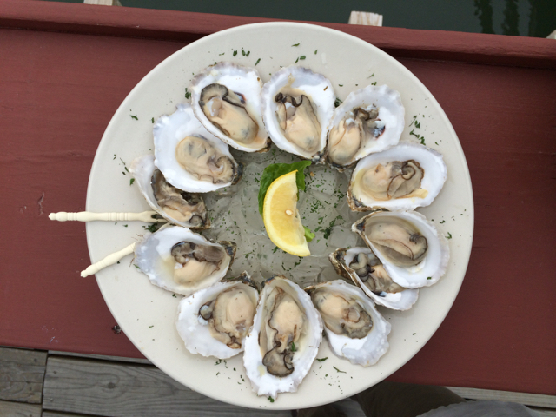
What is the longest measurement of the oyster shell at (281, 338) (inches)? A rough figure will do. Use a full sentence.
The longest side of the oyster shell at (281, 338) is approximately 4 in.
What is the length of the lemon slice at its widest or tallest, whichever is longer (inches)? A rough figure will do. Use a full sentence.
The actual length of the lemon slice is close to 2 in.
width check, the seafood platter vs 9 in: is it wider
(Y/N)
Y.
the lemon slice how wide
Use inches. A rough figure will do. Use a full sentence.
To fit around the lemon slice, the fingers should spread 1 in.
Looking at the picture, what's the actual width of the white round plate at (162, 307) (inches)? A rough figure will do. Use a full sentence.
The breadth of the white round plate at (162, 307) is about 12 in.
How wide do my fingers need to spread to hold the oyster shell at (281, 338) (inches)? A rough figure will do. Use a full sentence.
The oyster shell at (281, 338) measures 2 in across.
